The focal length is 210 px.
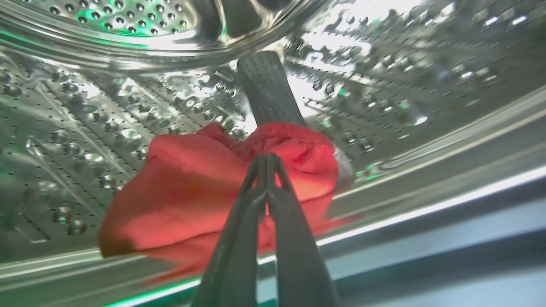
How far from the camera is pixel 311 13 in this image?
0.30m

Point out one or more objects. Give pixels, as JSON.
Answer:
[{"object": "crumpled red garment", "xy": [183, 191]}, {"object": "grey drum paddle", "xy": [268, 89]}]

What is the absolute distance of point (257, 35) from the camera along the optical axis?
31.6 centimetres
